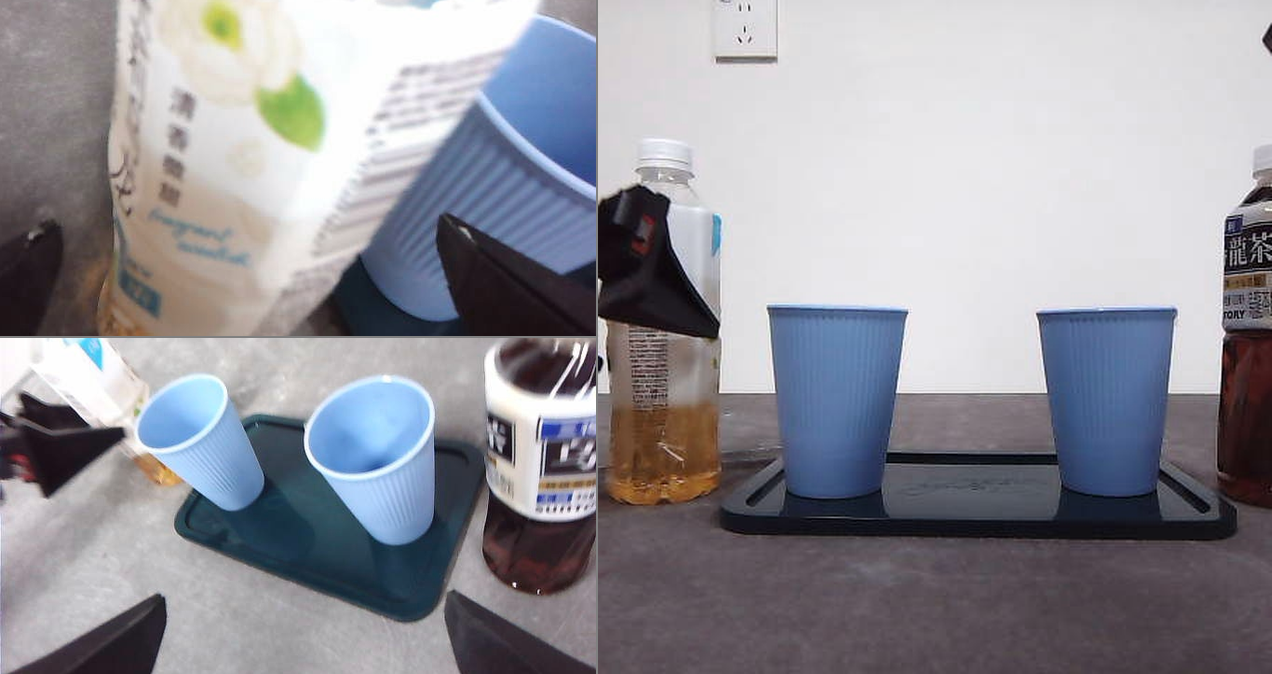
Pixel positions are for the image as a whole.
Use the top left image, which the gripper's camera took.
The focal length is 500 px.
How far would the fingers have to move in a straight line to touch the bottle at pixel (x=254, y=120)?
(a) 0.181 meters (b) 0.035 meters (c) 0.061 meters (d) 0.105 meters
(c) 0.061 meters
